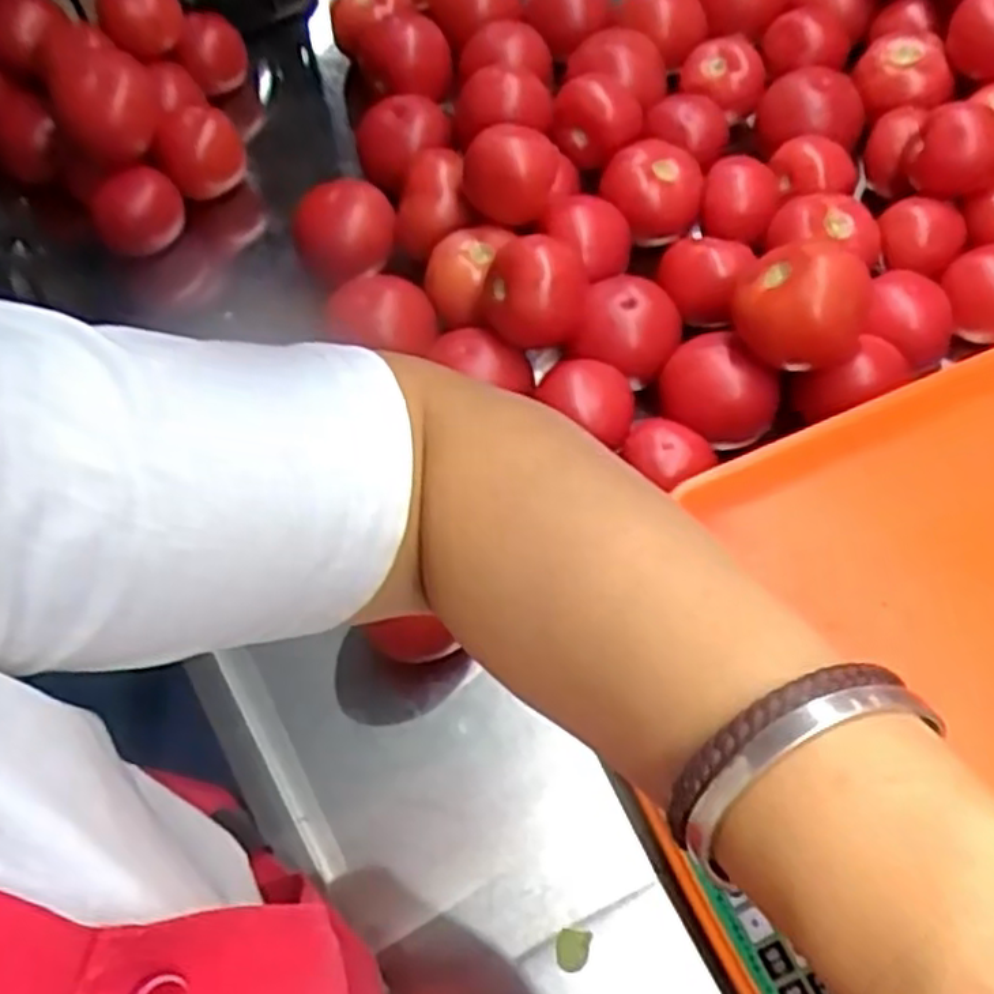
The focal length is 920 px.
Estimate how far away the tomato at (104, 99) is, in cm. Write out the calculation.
Endpoints: (105, 47), (106, 164)
Real size ≈ 8.4 cm
Size in pixels = √((106 - 105)² + (164 - 47)²) = 117 px
Distance = focal length × real size / size in pixels = 920 × 8.4 / 117 = 66.1 cm
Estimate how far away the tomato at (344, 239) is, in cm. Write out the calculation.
Endpoints: (340, 178), (340, 285)
Real size ≈ 7.5 cm
Size in pixels = 285 - 178 = 107 px
Distance = focal length × real size / size in pixels = 920 × 7.5 / 107 = 64.5 cm
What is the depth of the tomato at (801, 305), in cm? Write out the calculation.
Endpoints: (731, 305), (869, 305)
Real size ≈ 7.7 cm
Size in pixels = 869 - 731 = 138 px
Distance = focal length × real size / size in pixels = 920 × 7.7 / 138 = 51.3 cm
